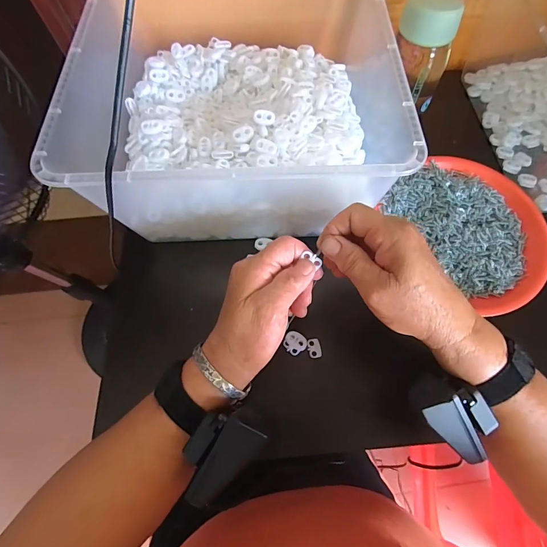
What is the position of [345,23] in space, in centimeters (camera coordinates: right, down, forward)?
(9.2, -31.8, 41.2)

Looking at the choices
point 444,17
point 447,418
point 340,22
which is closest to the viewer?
point 447,418

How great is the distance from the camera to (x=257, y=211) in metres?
0.34

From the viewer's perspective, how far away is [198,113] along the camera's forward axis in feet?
1.25

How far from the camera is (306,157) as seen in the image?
1.096ft

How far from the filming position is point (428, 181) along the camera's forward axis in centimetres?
38.1

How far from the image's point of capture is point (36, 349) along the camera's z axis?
4.833 ft

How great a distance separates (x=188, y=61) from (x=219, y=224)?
231 mm

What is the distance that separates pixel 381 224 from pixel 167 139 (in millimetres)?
250

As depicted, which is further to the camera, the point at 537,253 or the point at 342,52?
the point at 342,52

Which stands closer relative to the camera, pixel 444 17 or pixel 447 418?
pixel 447 418

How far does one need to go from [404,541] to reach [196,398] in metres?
0.27

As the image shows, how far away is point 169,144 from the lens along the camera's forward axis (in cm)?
36.3

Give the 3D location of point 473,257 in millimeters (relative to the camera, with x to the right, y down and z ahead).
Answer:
(214, -18, 347)

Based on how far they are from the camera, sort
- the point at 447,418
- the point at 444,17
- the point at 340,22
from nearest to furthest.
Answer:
the point at 447,418
the point at 444,17
the point at 340,22

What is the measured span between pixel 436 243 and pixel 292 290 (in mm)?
204

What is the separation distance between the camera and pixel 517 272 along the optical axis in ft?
1.11

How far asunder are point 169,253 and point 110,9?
0.894ft

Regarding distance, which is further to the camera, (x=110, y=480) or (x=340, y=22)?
(x=340, y=22)

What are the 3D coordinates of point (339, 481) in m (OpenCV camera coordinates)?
(0.083, 0.260, 0.429)

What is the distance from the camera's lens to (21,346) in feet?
4.65

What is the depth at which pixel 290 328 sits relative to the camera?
35.2 cm

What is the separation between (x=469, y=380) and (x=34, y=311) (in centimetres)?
156.2
